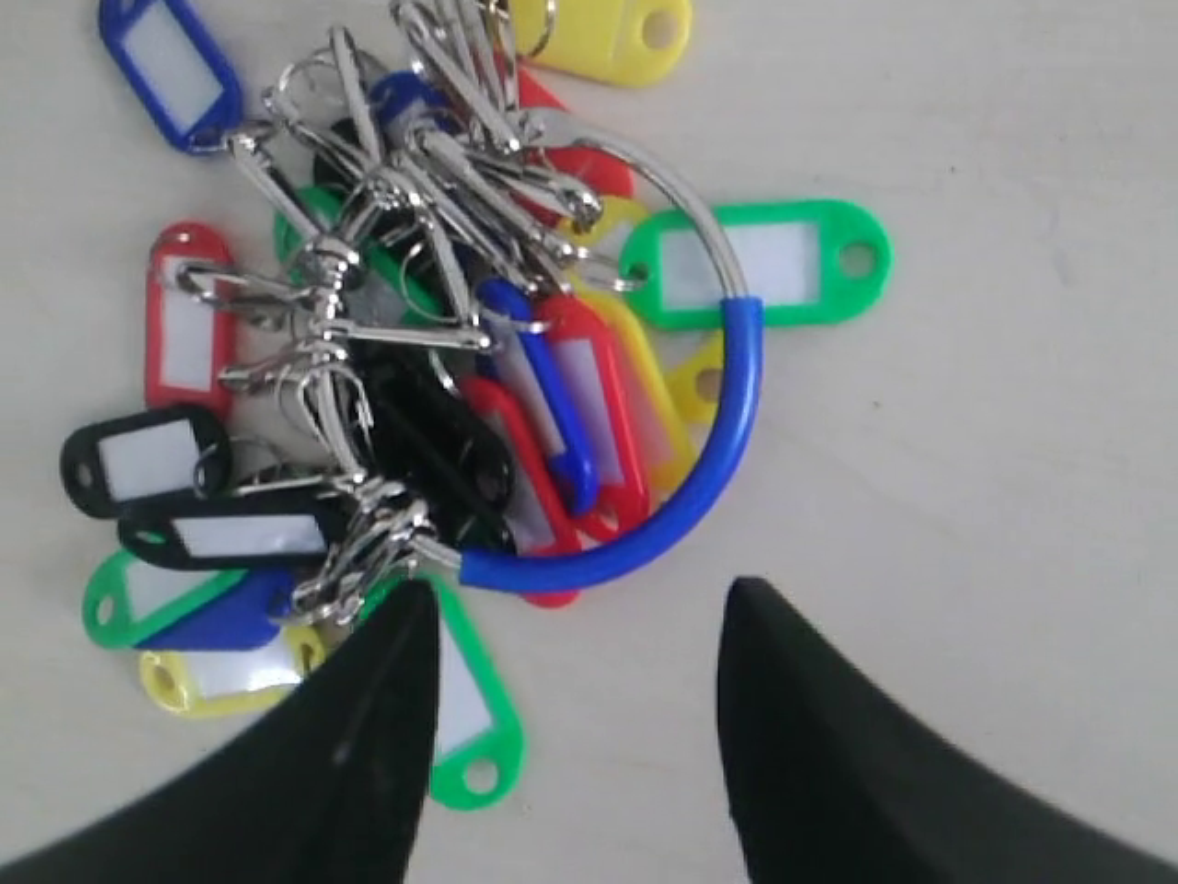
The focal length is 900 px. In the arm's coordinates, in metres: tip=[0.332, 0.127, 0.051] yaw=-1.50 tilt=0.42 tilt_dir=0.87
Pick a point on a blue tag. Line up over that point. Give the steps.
Blue tag: at (161, 46)
Going straight down, the gripper lands at: (653, 566)
Error right in the image: about -0.116 m
Error up in the image: about 0.102 m
Image right, in the arm's axes = (cos(yaw), sin(yaw)) = (cos(-1.50), sin(-1.50)) = (0.071, -0.997)
Image up, in the arm's axes = (-sin(yaw), cos(yaw)) = (0.997, 0.071)
Move = error right * image right + error up * image up = -0.116 * (0.071, -0.997) + 0.102 * (0.997, 0.071) = (0.093, 0.123) m
Goal = tip + move = (0.332, 0.127) + (0.093, 0.123) = (0.425, 0.250) m
Distance to move = sqrt(0.093^2 + 0.123^2) = 0.154 m
Lined up before the move (within 0.02 m)? 0.154 >= 0.02, so no
